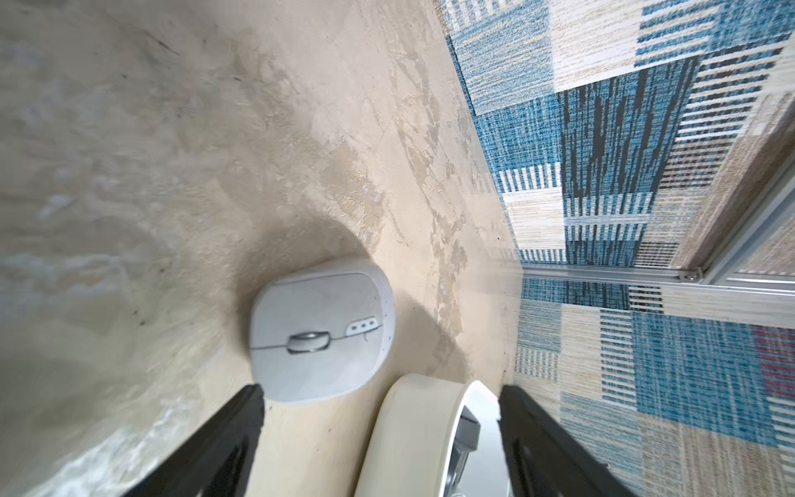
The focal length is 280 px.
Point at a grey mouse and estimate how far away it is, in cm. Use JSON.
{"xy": [321, 332], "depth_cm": 12.5}
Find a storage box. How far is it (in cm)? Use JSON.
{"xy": [413, 429], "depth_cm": 18.4}
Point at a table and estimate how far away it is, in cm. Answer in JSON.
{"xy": [172, 172], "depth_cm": 10.3}
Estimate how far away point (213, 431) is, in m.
0.073
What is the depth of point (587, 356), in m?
0.697
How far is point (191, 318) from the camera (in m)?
0.109
